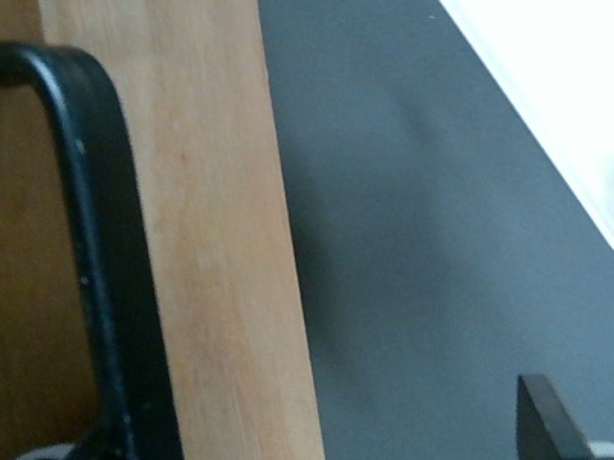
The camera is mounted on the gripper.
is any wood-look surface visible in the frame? Yes, there's a light wood-look surface on the left side.
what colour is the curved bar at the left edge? black
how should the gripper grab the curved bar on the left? close the jaws across its long straight section
Let me check the distance from the black handle seen at (x=110, y=274) to point (x=200, y=100). No need to be exact. 0.08 m
What's the range from the camera to point (x=523, y=358)? No need to be exact. 0.35 m
Can you measure point (x=361, y=341) to point (x=549, y=245)? No need to be exact. 0.15 m
i need the depth for point (x=200, y=100)
No need to be exact. 0.18 m
